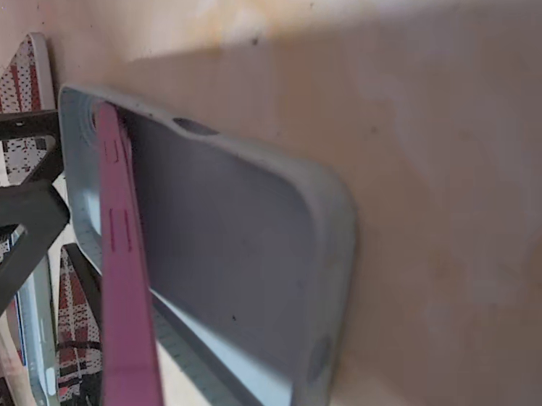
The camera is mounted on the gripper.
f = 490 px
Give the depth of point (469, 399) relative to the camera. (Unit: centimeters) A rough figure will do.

9 centimetres

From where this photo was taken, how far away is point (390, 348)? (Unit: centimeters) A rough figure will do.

10 centimetres

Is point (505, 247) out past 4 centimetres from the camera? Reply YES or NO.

YES

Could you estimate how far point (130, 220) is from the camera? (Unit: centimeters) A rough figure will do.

8 centimetres

